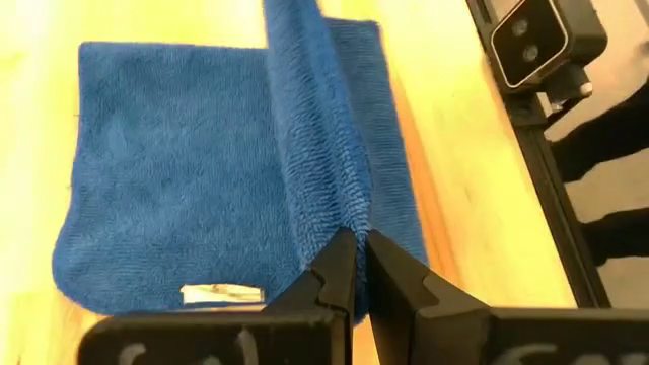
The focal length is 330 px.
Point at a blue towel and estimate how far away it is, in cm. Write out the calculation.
Pixel: (239, 158)
Edge pixels: (76, 155), (404, 160)
Apparent size = √((404 - 76)² + (160 - 155)²) = 328 px
Real size ≈ 17.1 cm
Distance from the camera = focal length · real size / apparent size = 330 · 17.1 / 328 = 17.2 cm
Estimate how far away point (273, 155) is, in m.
0.178
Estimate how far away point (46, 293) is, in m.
0.147
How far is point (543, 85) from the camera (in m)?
0.191
